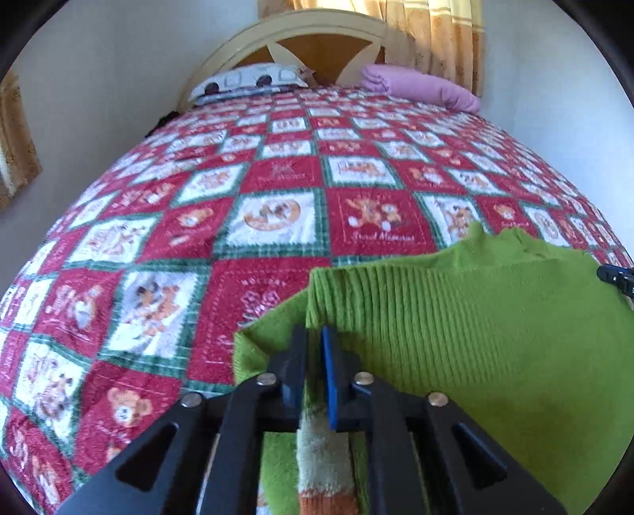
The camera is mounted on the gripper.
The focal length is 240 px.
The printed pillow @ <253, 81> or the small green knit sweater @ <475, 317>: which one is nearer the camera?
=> The small green knit sweater.
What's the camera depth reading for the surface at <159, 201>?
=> 28.9 centimetres.
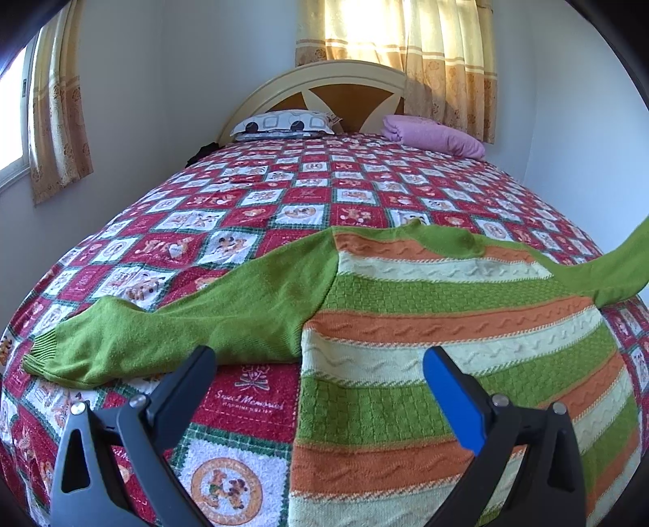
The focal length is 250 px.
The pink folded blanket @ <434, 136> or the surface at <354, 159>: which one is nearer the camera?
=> The surface at <354, 159>.
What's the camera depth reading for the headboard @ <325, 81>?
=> 129.2 centimetres.
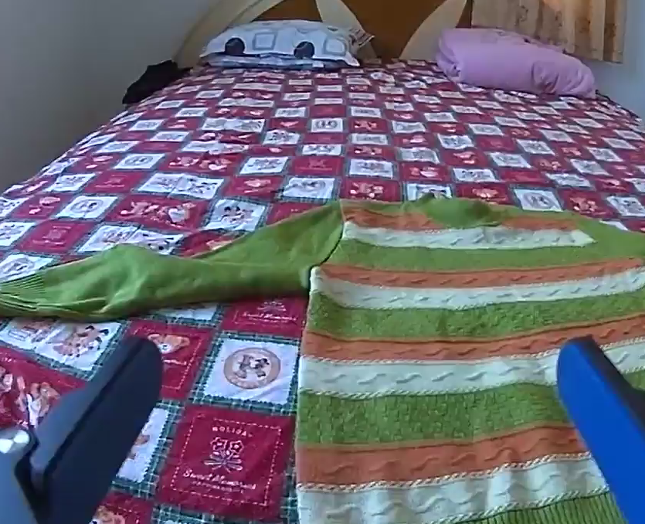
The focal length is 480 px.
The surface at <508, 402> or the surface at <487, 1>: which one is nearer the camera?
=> The surface at <508, 402>.
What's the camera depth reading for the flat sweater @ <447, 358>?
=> 41.7 centimetres.
